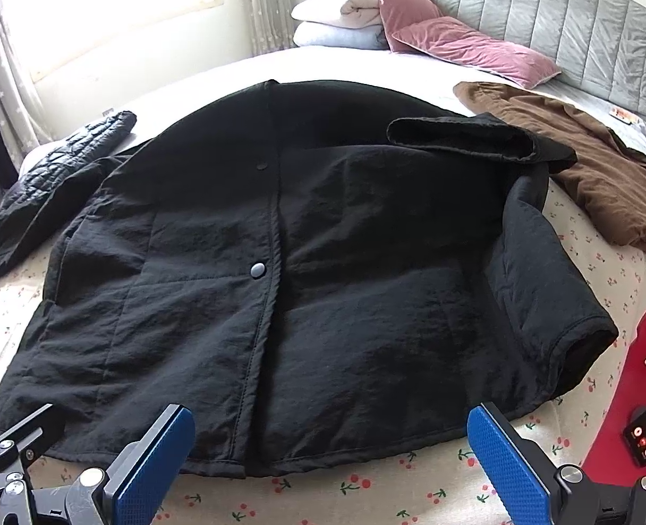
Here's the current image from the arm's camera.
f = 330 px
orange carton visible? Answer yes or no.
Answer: no
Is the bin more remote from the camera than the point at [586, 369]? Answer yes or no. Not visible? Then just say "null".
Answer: null
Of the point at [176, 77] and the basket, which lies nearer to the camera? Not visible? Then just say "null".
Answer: null
